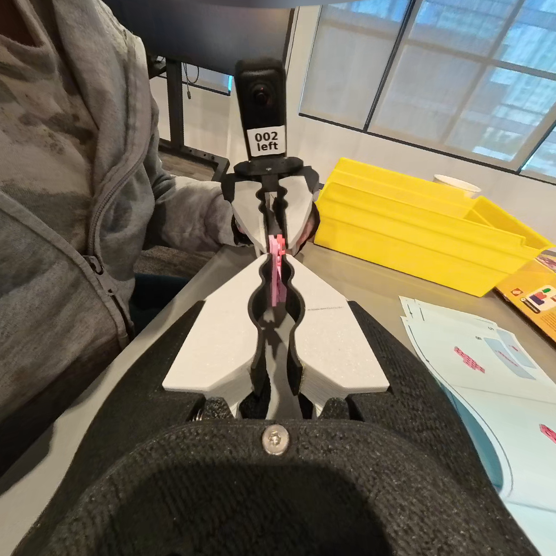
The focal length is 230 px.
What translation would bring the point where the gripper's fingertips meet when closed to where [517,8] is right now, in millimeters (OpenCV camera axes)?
(1841, -2058, 1639)

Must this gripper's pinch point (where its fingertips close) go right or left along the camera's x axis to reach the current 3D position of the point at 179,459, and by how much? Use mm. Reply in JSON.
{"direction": "left", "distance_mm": 20}

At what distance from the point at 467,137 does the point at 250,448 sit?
3200mm

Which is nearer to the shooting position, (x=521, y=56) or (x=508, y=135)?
(x=521, y=56)

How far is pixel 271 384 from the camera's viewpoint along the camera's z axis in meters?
0.184

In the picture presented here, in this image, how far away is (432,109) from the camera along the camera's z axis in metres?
2.207

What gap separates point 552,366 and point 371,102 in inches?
108.58

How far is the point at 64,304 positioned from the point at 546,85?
3434 millimetres

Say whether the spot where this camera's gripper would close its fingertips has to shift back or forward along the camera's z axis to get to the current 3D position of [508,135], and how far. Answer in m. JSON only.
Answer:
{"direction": "forward", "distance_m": 2.034}

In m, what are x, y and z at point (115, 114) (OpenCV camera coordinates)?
(-0.129, -0.131, 0.186)

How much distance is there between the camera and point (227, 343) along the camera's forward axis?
0.254 ft

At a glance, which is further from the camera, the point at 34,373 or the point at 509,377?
the point at 509,377

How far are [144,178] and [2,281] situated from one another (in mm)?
180

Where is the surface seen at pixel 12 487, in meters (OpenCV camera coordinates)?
(-0.132, 0.104, 0.116)

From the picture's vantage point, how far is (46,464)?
12.5cm

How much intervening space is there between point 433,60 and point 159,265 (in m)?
2.822

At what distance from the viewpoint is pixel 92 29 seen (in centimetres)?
17.1

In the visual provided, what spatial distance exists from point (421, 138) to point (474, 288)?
2.697m

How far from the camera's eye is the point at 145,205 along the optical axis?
0.247m

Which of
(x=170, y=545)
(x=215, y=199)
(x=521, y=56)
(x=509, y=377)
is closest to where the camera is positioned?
(x=170, y=545)

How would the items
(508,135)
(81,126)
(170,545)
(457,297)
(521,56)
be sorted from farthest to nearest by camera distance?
(508,135)
(521,56)
(457,297)
(81,126)
(170,545)

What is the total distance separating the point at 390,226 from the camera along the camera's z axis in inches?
12.69

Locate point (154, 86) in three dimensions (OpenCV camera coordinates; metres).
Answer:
(-1.269, -1.964, 2.391)

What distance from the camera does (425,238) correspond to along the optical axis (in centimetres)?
31.8

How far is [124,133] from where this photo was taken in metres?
0.199

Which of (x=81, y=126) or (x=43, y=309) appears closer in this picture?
(x=43, y=309)

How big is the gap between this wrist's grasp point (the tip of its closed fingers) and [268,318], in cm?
10.0
